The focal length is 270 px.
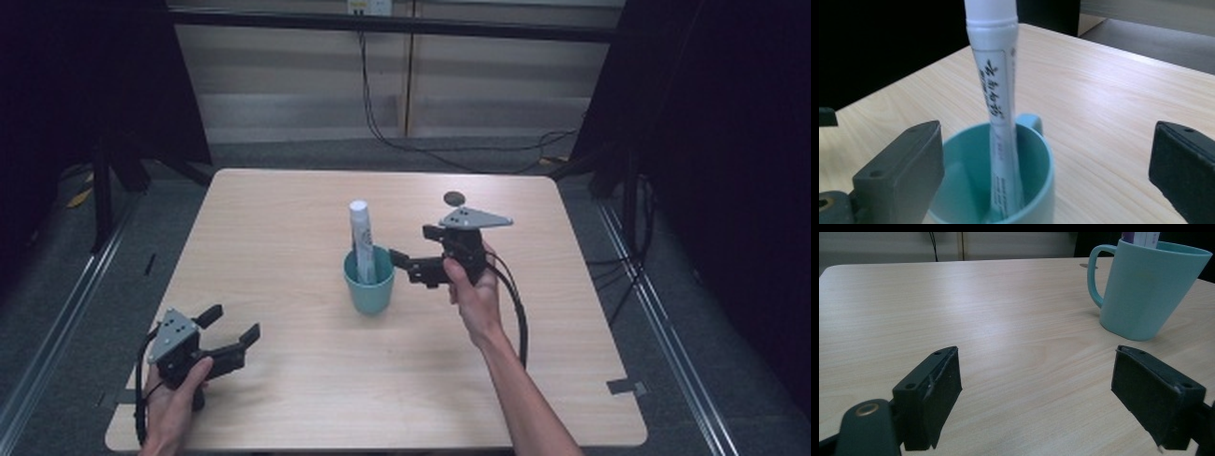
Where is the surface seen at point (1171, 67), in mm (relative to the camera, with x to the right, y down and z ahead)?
(229, -65, 395)

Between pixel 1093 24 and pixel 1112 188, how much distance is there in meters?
2.040

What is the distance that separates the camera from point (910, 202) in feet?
0.241

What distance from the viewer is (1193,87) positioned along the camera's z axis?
13.85 inches

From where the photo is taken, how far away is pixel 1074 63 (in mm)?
448

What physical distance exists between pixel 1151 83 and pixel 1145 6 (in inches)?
48.95

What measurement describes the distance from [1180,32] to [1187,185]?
81.00 inches

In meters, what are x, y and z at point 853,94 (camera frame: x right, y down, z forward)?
(-0.439, -0.048, 0.733)

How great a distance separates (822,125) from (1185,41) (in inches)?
76.16

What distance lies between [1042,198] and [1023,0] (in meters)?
0.988

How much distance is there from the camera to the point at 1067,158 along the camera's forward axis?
0.292 metres

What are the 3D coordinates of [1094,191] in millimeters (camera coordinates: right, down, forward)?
(75, 76, 256)

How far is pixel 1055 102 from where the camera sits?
37.4cm

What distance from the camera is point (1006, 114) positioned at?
157 mm

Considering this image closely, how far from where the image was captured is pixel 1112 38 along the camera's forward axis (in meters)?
1.908

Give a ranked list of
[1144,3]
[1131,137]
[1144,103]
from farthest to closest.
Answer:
[1144,3] > [1144,103] > [1131,137]

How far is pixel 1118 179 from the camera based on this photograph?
0.261 meters

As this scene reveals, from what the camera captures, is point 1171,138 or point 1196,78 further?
point 1196,78

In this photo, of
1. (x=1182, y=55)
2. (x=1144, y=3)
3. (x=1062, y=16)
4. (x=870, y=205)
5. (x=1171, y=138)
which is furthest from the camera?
(x=1182, y=55)

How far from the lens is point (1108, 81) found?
39.1 cm

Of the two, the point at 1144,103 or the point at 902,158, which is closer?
the point at 902,158

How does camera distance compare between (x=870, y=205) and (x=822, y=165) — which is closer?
(x=870, y=205)
